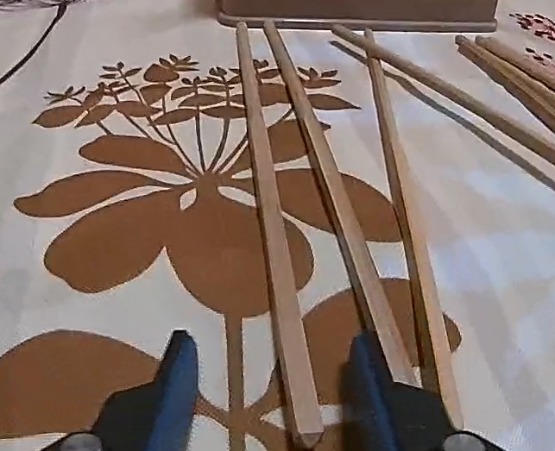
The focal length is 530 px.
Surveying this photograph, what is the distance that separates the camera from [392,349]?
13.2 centimetres

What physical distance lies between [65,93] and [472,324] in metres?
0.200

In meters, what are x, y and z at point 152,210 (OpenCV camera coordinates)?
(-0.041, -0.005, 0.170)

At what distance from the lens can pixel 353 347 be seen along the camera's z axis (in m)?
0.122

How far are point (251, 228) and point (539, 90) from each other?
0.594ft

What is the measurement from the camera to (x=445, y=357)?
12.9 centimetres

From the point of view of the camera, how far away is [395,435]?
0.082 m

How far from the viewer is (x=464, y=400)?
12.3 centimetres

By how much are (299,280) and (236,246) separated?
0.075 ft

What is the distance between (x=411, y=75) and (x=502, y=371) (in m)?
0.170

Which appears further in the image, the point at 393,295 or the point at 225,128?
the point at 225,128

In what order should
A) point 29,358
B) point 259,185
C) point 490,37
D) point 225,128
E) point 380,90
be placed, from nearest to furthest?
point 29,358 < point 259,185 < point 225,128 < point 380,90 < point 490,37

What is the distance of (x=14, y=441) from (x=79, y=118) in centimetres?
14.4

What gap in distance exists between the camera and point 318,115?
220 millimetres

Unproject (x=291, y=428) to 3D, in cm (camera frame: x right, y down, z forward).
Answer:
(0.3, 4.7, 11.7)

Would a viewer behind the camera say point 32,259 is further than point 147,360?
Yes

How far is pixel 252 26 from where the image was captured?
29.3cm

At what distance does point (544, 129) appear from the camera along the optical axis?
223 mm

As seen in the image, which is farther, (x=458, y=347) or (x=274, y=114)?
(x=274, y=114)

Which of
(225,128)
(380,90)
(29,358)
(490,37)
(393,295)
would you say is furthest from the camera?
(490,37)

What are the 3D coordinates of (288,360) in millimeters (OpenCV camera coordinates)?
(3, 33, 127)

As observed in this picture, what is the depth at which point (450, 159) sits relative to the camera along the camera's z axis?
0.655ft

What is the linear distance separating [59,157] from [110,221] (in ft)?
0.153
